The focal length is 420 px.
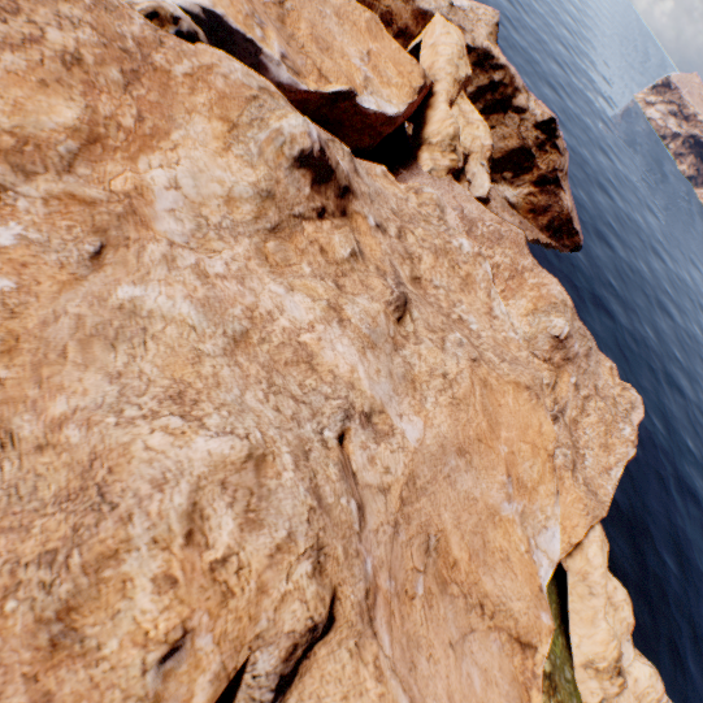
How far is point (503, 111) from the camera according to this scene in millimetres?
53176

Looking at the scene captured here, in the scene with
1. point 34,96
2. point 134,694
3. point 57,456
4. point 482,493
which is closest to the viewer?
point 134,694

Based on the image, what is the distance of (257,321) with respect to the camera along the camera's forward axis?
16.4 m

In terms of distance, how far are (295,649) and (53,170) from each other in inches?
682

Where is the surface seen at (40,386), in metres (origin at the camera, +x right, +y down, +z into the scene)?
(-8.58, 0.99, 11.64)

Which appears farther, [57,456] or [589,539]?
[589,539]

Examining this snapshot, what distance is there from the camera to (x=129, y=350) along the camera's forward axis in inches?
535

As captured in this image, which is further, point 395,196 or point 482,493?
point 395,196

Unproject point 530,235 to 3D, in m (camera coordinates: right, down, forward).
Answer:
(25.67, -16.43, 59.42)

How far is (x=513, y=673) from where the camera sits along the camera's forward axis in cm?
1648

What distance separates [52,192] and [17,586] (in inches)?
477

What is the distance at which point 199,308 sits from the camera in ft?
50.2

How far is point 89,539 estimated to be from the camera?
31.3 ft

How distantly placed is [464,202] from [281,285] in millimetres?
26087

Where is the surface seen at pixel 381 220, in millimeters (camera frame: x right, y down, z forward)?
(1865, -8005, 25698)

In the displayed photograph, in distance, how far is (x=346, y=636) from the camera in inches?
489

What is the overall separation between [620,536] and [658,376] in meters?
34.8

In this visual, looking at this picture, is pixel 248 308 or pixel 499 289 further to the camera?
pixel 499 289

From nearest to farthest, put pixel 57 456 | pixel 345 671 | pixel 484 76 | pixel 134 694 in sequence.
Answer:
1. pixel 134 694
2. pixel 57 456
3. pixel 345 671
4. pixel 484 76

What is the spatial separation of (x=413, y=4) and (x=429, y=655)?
5721 cm

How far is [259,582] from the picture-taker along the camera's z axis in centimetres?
1115

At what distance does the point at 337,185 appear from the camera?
2211 cm

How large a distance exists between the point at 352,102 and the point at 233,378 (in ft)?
82.6
